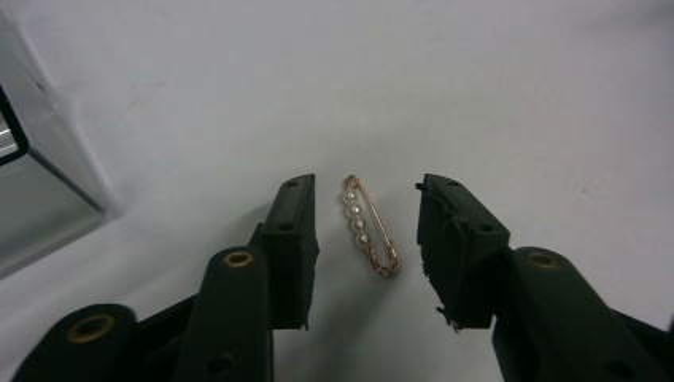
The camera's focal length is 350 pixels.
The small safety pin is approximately 0.4 inches in width.
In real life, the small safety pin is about 1.4 inches long.
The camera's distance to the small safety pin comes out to 5.1 inches.
